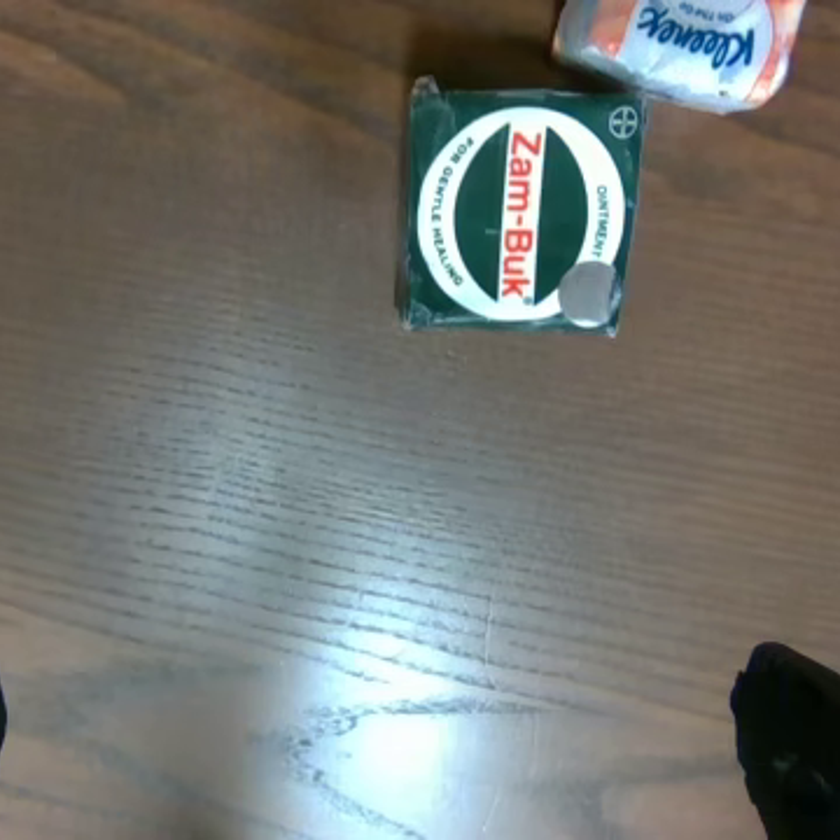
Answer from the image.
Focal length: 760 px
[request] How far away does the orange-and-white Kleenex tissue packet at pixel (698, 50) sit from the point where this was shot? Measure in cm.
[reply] around 18.6 cm
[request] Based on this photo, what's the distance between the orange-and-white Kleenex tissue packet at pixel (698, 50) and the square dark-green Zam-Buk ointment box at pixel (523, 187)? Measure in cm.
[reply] around 5.2 cm
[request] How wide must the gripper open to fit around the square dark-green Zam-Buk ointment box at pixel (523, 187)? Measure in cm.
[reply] around 6.0 cm
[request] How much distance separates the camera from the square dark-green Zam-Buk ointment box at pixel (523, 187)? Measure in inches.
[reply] around 7.9 in
